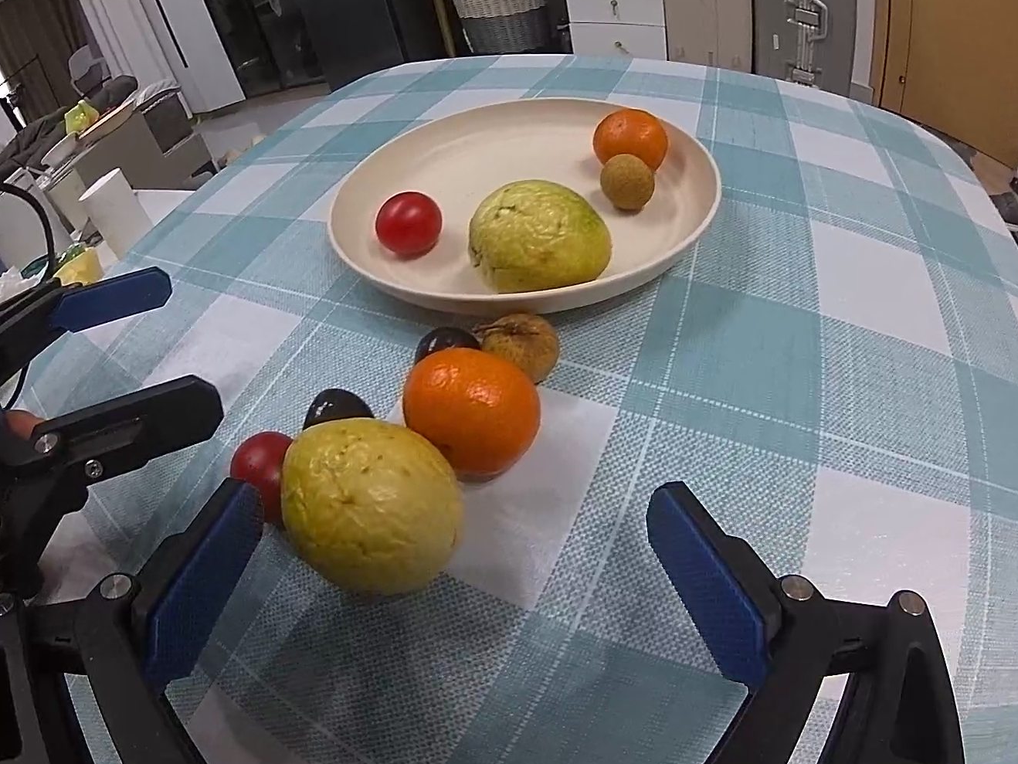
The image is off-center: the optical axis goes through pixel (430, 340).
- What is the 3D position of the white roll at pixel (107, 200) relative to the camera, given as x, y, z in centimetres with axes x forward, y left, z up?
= [51.1, 49.0, 22.1]
